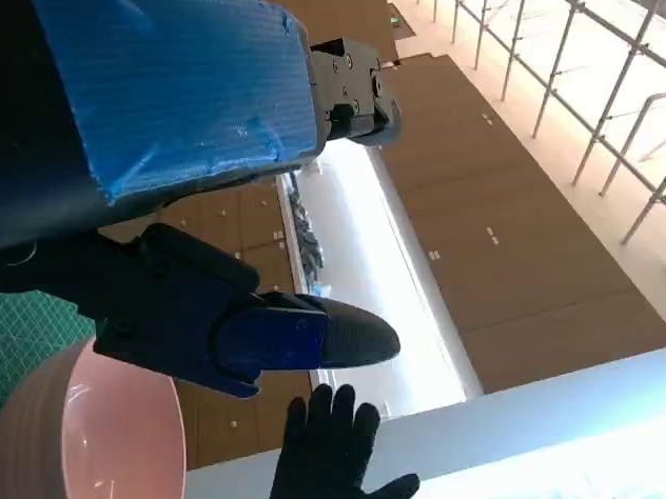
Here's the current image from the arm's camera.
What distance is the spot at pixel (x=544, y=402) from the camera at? Around 76cm.
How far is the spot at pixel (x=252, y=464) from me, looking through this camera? 81cm.
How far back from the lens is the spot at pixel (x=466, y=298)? It's about 145cm away.
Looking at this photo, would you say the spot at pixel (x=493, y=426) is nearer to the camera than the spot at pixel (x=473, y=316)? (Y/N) Y
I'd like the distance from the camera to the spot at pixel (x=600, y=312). Around 133cm.
